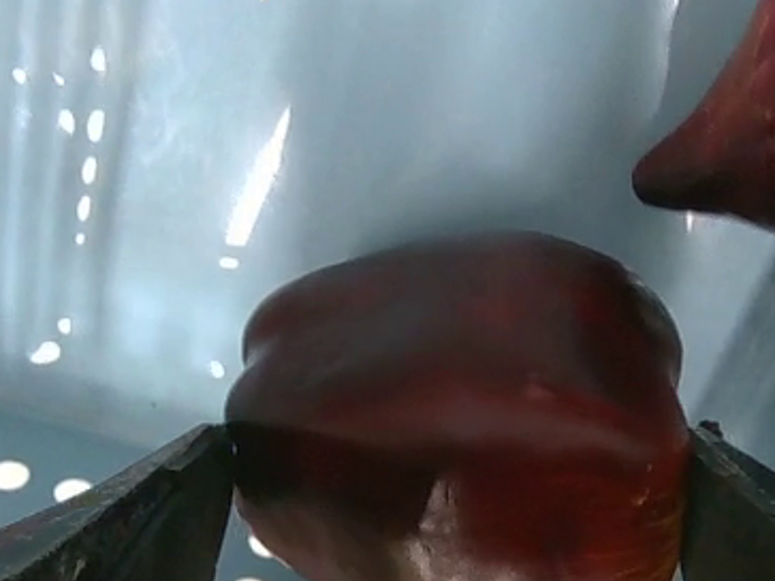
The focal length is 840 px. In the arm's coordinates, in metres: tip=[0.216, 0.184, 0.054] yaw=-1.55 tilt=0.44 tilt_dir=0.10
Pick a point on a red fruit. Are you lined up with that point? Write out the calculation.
Red fruit: at (457, 426)
Where the gripper would land: (452, 438)
Offset right in the picture ≈ 0.002 m
Offset up in the picture ≈ 0.017 m
Picture right, in the arm's axes = (cos(yaw), sin(yaw)) = (cos(-1.55), sin(-1.55)) = (0.021, -1.000)
Picture up, in the arm's axes = (-sin(yaw), cos(yaw)) = (1.000, 0.021)
Move = offset right · picture right + offset up · picture up = 0.002 · (0.021, -1.000) + 0.017 · (1.000, 0.021) = (0.017, -0.002) m
New position = tip + move = (0.216, 0.184) + (0.017, -0.002) = (0.233, 0.182) m
Length of the move = √(0.017² + (-0.002)²) = 0.017 m
Lined up (within 0.02 m)? 0.017 < 0.02, so yes
